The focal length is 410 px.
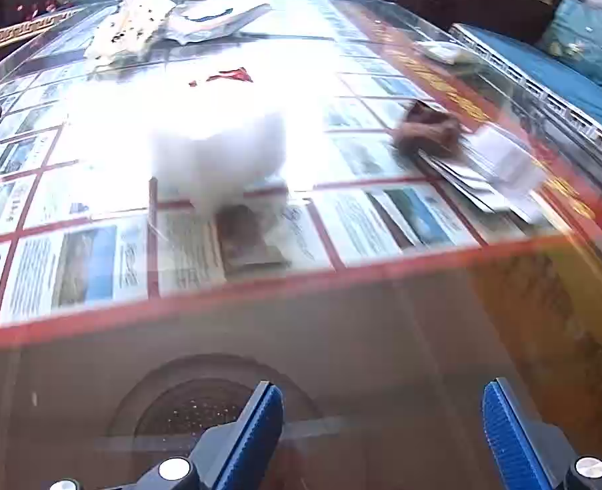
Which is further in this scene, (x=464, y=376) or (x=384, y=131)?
(x=384, y=131)

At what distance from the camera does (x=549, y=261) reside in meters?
0.25

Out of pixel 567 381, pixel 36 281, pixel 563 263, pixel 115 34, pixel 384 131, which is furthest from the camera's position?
pixel 115 34

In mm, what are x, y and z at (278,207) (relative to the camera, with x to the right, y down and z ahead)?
(-15, -25, 268)

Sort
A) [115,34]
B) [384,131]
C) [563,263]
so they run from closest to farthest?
[563,263] → [384,131] → [115,34]

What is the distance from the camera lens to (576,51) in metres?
1.25

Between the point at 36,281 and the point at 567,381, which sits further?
the point at 36,281

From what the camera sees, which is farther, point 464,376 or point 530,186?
point 530,186

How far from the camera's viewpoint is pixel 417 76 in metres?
0.52

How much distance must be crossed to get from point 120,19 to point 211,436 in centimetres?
58.9

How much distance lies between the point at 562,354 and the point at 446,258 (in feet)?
0.30

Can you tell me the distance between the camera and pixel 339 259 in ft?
0.77

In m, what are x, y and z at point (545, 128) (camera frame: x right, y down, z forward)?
(0.310, -0.162, 0.452)

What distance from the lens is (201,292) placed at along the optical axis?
0.21 meters

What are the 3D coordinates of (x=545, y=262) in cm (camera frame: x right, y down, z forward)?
(16.8, 0.9, 24.7)

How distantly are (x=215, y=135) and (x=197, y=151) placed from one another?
0.02 m

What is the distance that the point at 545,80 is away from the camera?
1.00 meters

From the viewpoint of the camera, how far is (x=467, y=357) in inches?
7.41

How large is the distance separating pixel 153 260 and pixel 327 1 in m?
1.04

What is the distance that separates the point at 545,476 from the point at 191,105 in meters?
0.27

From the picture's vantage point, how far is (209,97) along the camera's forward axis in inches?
10.62

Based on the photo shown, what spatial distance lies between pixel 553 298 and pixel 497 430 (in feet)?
0.56

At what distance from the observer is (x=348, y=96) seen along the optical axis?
42.5 centimetres
